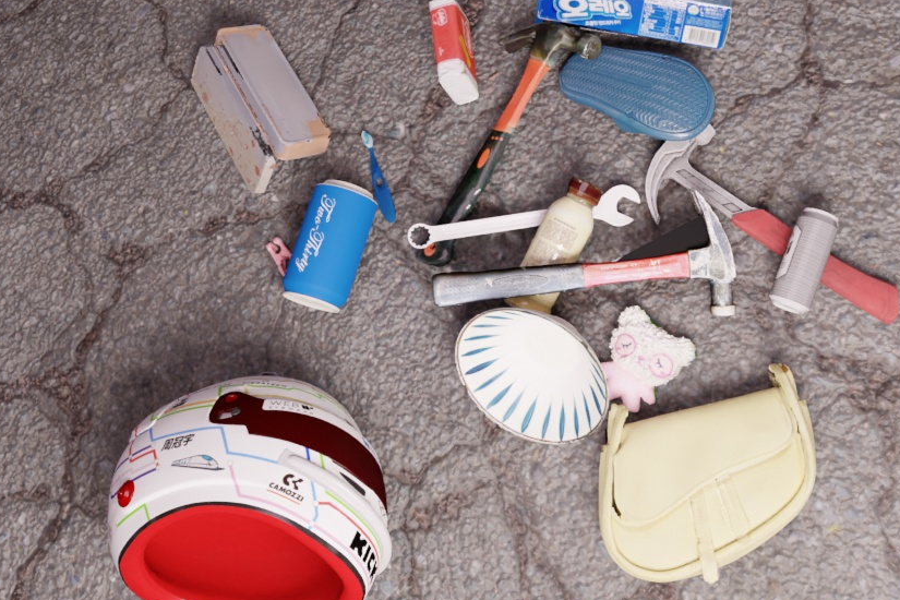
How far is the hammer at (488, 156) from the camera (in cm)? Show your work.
Edges: (578, 29), (416, 255)
Physical size across the view ≈ 33.6 cm
Size in pixels = √((578 - 416)² + (255 - 29)²) = 278 px
Focal length ≈ 1000 px
Distance from the camera = focal length × physical size / size in pixels = 1000 × 33.6 / 278 = 120.9 cm
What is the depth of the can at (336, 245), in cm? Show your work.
Edges: (351, 183), (309, 307)
Physical size across the view ≈ 15.7 cm
Size in pixels = √((351 - 309)² + (307 - 183)²) = 131 px
Distance from the camera = focal length × physical size / size in pixels = 1000 × 15.7 / 131 = 119.8 cm
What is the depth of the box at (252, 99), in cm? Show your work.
Edges: (219, 29), (298, 158)
Physical size across the view ≈ 19.9 cm
Size in pixels = √((298 - 219)² + (158 - 29)²) = 151 px
Distance from the camera = focal length × physical size / size in pixels = 1000 × 19.9 / 151 = 131.8 cm
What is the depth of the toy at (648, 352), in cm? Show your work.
Edges: (659, 326), (611, 399)
Physical size across the view ≈ 9.5 cm
Size in pixels = √((659 - 611)² + (399 - 326)²) = 87 px
Distance from the camera = focal length × physical size / size in pixels = 1000 × 9.5 / 87 = 109.2 cm
